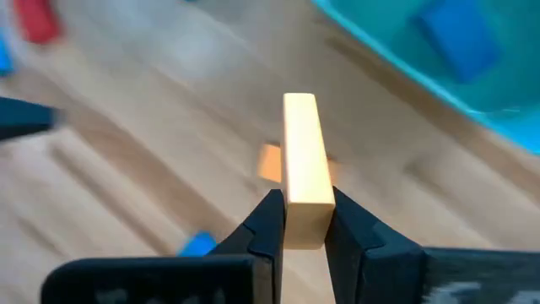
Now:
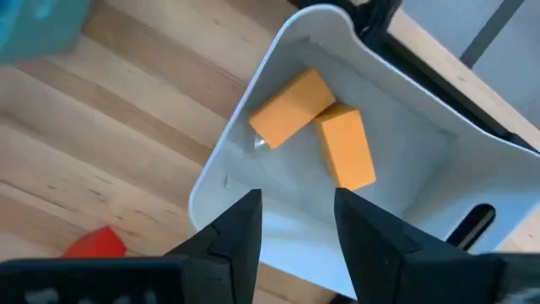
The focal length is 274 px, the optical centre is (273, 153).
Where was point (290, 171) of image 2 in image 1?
out of view
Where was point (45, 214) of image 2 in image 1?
hidden
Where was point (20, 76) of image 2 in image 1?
[435, 136]
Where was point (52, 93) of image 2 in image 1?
[457, 154]
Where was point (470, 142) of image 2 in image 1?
out of view
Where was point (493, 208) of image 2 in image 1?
out of view
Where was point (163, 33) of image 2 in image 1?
out of view
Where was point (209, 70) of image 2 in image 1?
out of view
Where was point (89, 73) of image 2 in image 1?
[500, 141]
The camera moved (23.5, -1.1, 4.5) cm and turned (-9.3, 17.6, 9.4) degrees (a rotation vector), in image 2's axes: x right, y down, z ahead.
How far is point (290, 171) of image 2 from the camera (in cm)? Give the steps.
Same point in image 1: out of view, so can't triangulate
Depth ≈ 24.7 cm
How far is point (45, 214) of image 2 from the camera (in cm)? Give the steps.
Same point in image 1: hidden, so can't triangulate
Depth ≈ 22.9 cm
